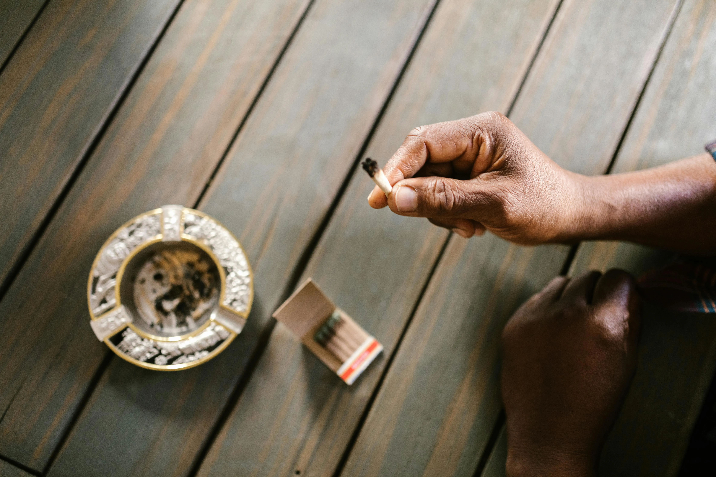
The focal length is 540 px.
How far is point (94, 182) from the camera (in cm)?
43.5
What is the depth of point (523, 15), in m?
0.45
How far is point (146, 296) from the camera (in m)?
0.40
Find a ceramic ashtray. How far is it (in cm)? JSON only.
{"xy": [169, 289], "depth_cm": 40.1}
